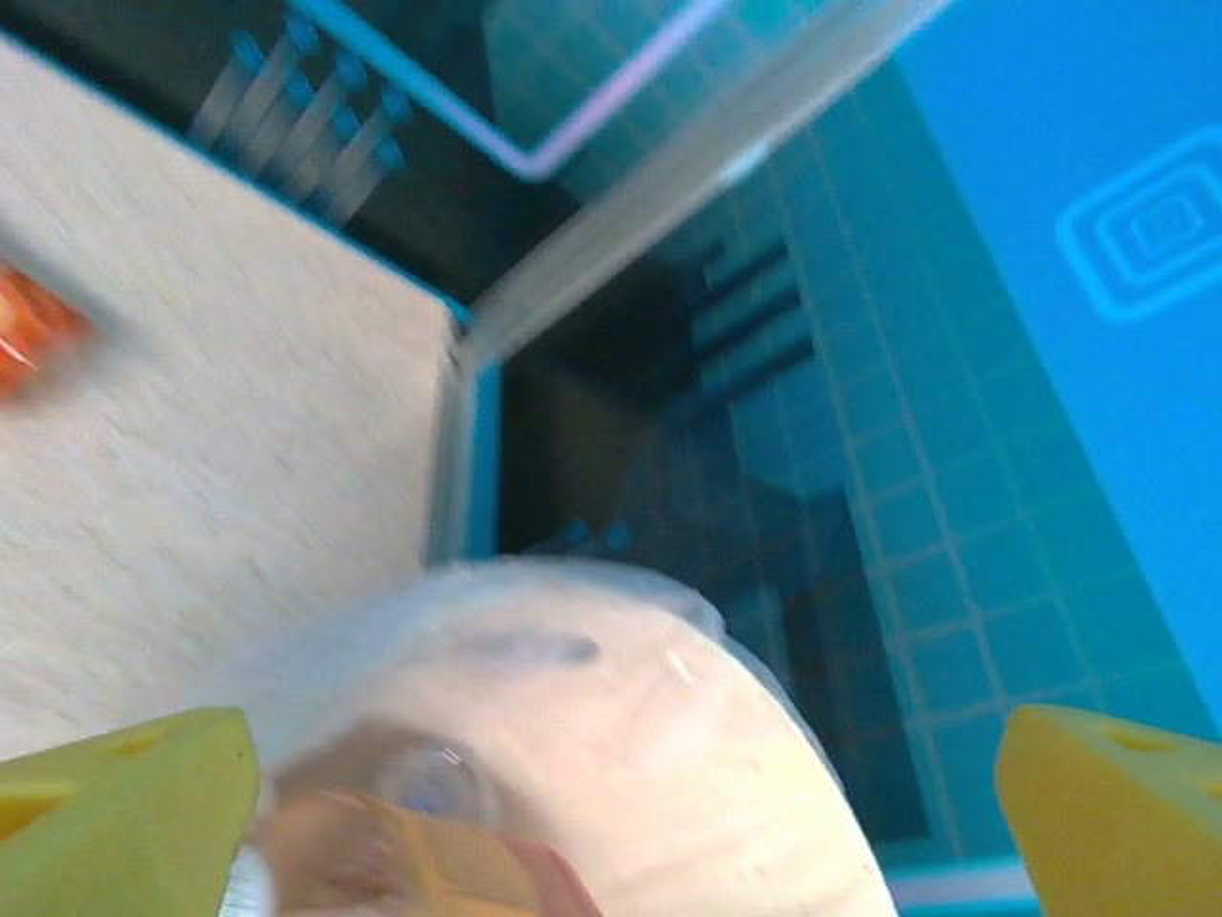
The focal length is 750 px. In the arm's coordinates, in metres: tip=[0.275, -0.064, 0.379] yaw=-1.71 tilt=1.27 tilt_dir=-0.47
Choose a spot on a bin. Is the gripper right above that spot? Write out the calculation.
Bin: pixel (648, 705)
Going straight down, the gripper lands: left of the picture
Offset right in the picture ≈ 0.131 m
Offset up in the picture ≈ 0.069 m
Picture right, in the arm's axes = (cos(yaw), sin(yaw)) = (cos(-1.71), sin(-1.71)) = (-0.139, -0.990)
Picture up, in the arm's axes = (-sin(yaw), cos(yaw)) = (0.990, -0.139)
Move = offset right · picture right + offset up · picture up = 0.131 · (-0.139, -0.990) + 0.069 · (0.990, -0.139) = (0.050, -0.139) m
New position = tip + move = (0.275, -0.064) + (0.050, -0.139) = (0.325, -0.203) m
Length of the move = √(0.050² + (-0.139)²) = 0.148 m
Lined up (within 0.02 m)? 0.148 ≥ 0.02, so no
